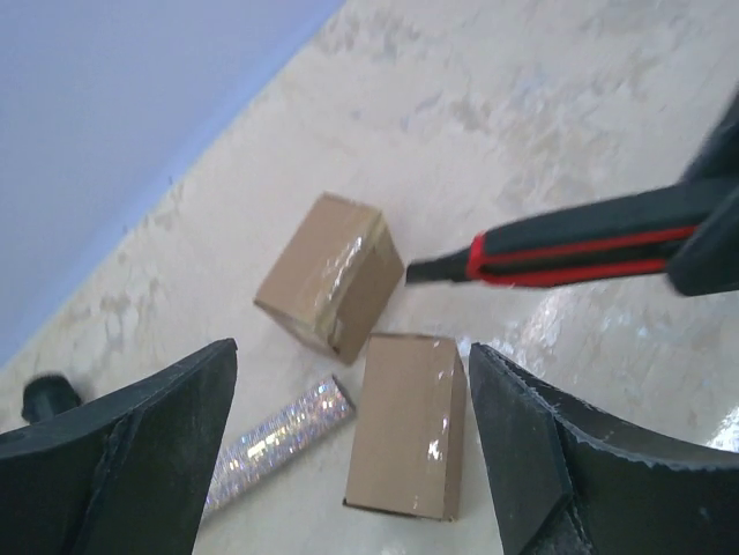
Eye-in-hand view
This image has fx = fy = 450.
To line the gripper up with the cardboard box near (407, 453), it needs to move 2.7 cm right.
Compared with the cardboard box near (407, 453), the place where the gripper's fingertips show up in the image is higher.
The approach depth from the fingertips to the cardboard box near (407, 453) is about 2.3 cm.
